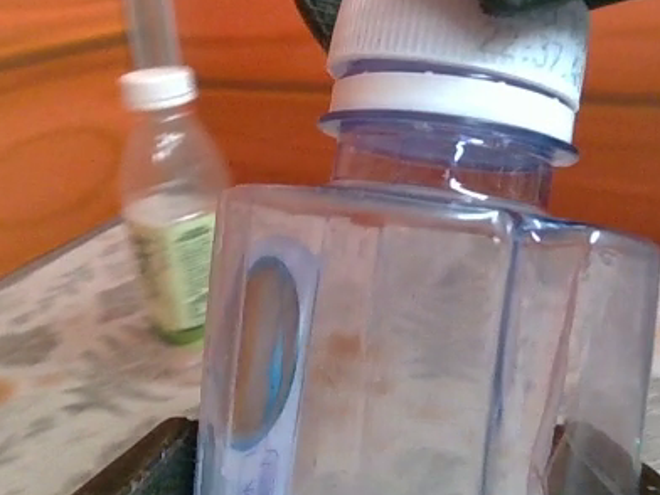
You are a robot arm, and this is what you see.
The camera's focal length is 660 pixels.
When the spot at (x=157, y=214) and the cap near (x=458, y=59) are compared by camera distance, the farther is the spot at (x=157, y=214).
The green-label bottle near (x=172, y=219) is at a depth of 16 inches.
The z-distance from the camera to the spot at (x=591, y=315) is 3 inches.
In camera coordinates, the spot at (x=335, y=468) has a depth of 3 inches.
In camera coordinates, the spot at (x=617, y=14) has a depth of 21 inches.
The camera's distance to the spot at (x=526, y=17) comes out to 3 inches.
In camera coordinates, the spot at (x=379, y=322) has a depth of 3 inches.
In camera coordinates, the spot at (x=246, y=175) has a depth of 31 inches.
